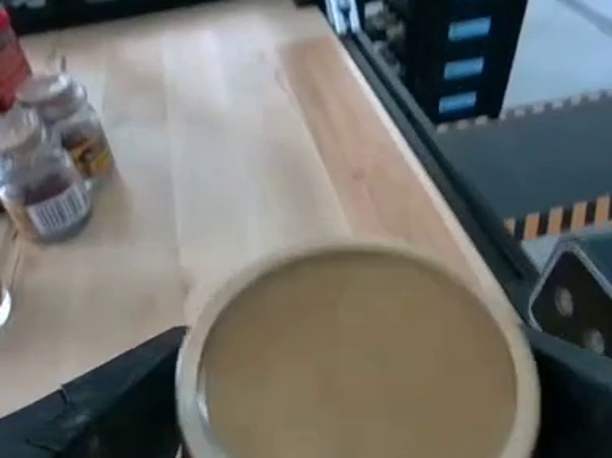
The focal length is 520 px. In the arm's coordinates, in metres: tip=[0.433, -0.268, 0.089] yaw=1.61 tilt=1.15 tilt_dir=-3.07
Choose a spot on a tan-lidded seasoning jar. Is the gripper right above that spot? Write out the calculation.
Tan-lidded seasoning jar: at (355, 384)
Spot straight below the gripper: (339, 346)
Gap right in the image ≈ 0.002 m
Gap up in the image ≈ -0.017 m
Image right, in the arm's axes = (cos(yaw), sin(yaw)) = (cos(1.61), sin(1.61)) = (-0.039, 0.999)
Image up, in the arm's axes = (-sin(yaw), cos(yaw)) = (-0.999, -0.039)
Move = gap right × image right + gap up × image up = 0.002 × (-0.039, 0.999) + (-0.017) × (-0.999, -0.039) = (0.017, 0.003) m
Target = tip + move = (0.433, -0.268) + (0.017, 0.003) = (0.450, -0.265) m
Length of the move = √(0.017² + 0.003²) = 0.017 m
Lined up (within 0.02 m)? 0.017 < 0.02, so yes
